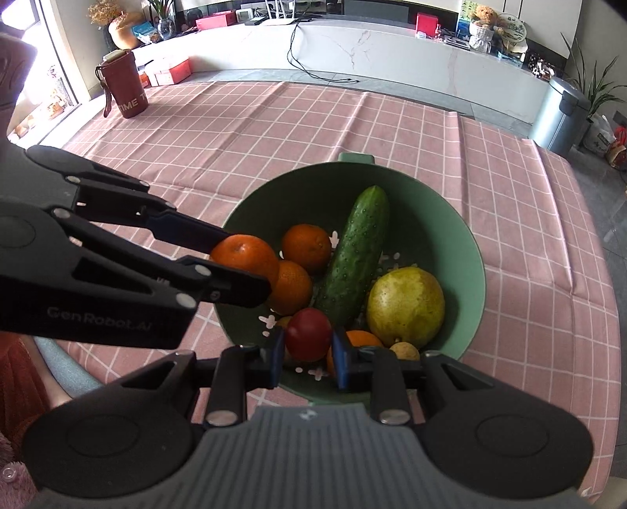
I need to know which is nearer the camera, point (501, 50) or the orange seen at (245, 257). the orange seen at (245, 257)
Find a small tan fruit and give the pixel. (405, 349)
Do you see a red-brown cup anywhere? yes
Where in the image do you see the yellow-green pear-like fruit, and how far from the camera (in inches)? (407, 307), 7.5 in
